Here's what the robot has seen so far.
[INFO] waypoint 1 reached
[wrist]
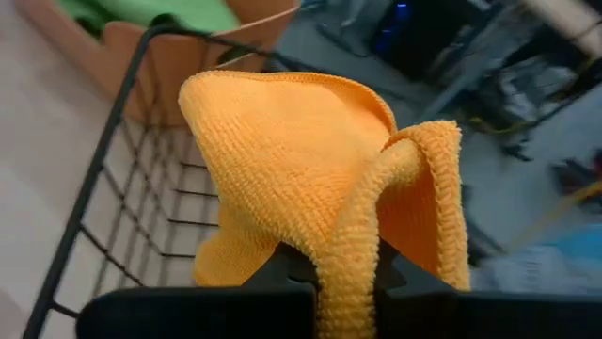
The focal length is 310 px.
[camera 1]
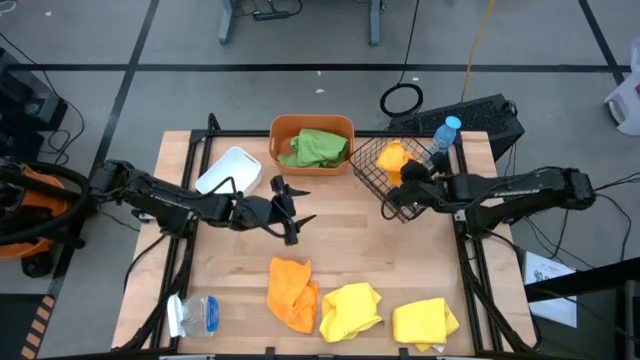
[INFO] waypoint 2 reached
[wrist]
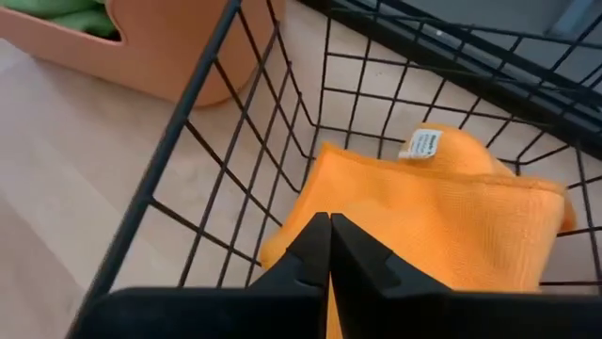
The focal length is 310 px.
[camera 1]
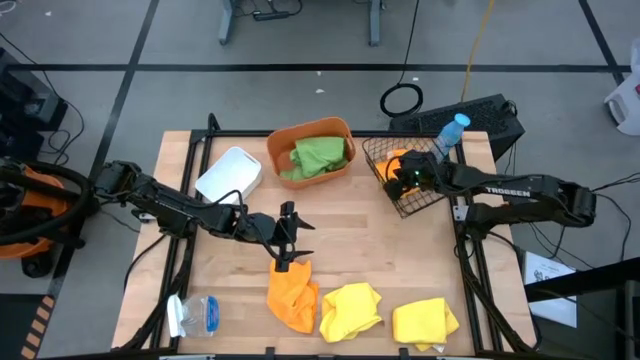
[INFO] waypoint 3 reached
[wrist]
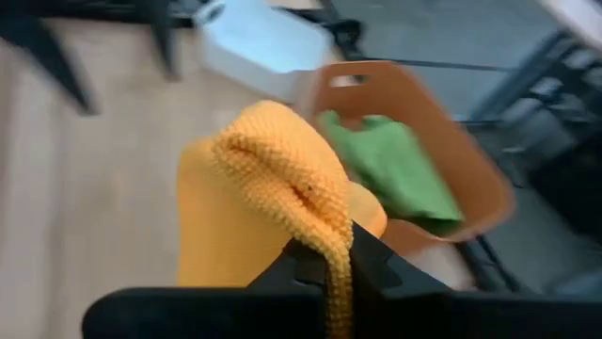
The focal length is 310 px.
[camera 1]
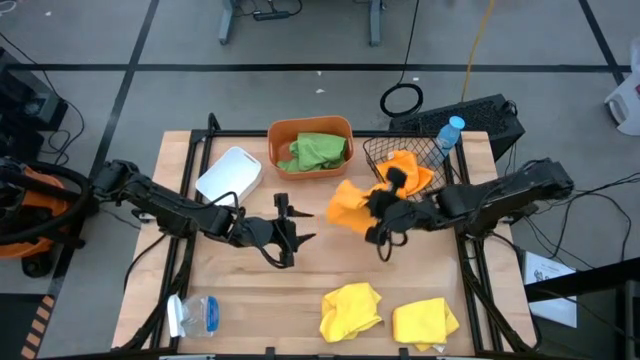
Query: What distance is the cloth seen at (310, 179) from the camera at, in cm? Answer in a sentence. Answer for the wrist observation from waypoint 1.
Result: The camera sees the cloth seen at (310, 179) at a depth of 8.4 cm.
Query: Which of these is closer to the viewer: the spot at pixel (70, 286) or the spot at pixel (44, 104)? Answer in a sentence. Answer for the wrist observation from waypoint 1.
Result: In the depth comparison of the spot at pixel (70, 286) and the spot at pixel (44, 104), the closer one is the spot at pixel (70, 286).
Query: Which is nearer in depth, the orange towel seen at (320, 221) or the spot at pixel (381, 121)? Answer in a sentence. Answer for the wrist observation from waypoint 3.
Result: Comparing how far the orange towel seen at (320, 221) and the spot at pixel (381, 121) are from the camera, the nearer is the orange towel seen at (320, 221).
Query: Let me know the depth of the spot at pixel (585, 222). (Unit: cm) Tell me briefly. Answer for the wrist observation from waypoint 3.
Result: The spot at pixel (585, 222) sits 192.3 cm from the camera.
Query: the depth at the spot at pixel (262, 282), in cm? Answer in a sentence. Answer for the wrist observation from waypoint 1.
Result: The spot at pixel (262, 282) is at a depth of 6.0 cm.
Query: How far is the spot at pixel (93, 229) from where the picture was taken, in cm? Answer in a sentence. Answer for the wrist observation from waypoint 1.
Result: From the lens, the spot at pixel (93, 229) is about 22.6 cm away.
